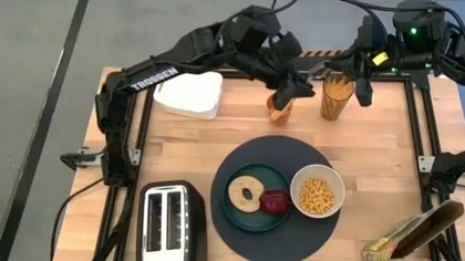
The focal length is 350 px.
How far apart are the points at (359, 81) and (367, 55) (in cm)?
4.9
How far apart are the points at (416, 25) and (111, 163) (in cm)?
76.0
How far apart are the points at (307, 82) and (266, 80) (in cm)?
10.4
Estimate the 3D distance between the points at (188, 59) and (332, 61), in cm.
28.0
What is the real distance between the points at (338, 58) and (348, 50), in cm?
2.4
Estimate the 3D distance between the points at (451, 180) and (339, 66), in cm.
46.7
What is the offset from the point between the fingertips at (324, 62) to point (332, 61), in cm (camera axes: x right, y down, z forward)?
1.3, 0.1, -1.7
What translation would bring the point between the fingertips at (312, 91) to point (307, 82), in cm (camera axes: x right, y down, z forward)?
-1.2, -1.9, -0.1
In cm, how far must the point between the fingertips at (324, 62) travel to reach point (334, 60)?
2.5
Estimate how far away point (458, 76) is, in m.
0.584
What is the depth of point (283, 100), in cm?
65.7
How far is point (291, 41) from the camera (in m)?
0.661
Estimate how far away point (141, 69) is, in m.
0.650
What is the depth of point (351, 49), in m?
0.682
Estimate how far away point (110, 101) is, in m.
0.662
